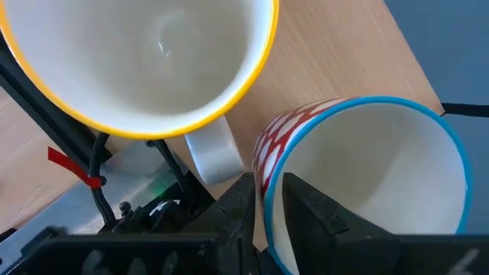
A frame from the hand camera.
wrist-cam vertical offset from the tool axis to the plain cream coffee mug @ x=182, y=76 ... Up by 3.7 centimetres.
hand lateral shift for the plain cream coffee mug @ x=182, y=76 ... Left by 5.7 centimetres.
vertical error from the tool axis to the white handle @ x=215, y=152, wrist view ... Up by 0.9 centimetres.
end effector approach distance the white handle @ x=215, y=152 ... 1.3 centimetres.
